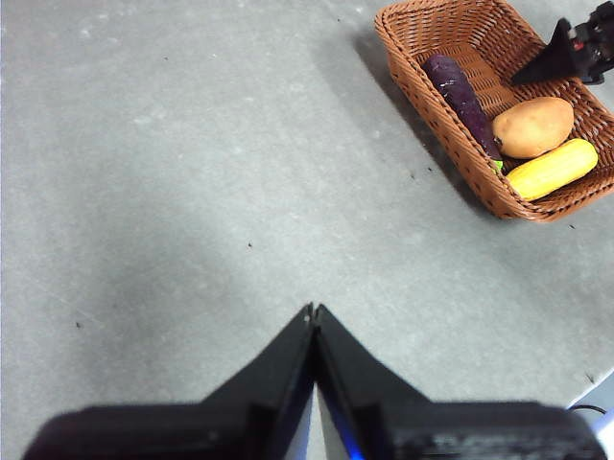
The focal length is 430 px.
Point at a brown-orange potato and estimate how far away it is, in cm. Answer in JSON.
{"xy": [532, 127], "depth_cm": 43.1}
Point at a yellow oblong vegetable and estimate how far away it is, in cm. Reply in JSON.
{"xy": [556, 170], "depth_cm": 42.2}
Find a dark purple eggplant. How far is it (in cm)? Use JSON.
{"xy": [460, 94], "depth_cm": 45.9}
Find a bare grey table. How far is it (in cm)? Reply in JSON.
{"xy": [193, 172], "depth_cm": 41.5}
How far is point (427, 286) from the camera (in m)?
0.40
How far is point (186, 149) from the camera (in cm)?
42.6
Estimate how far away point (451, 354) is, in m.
0.38
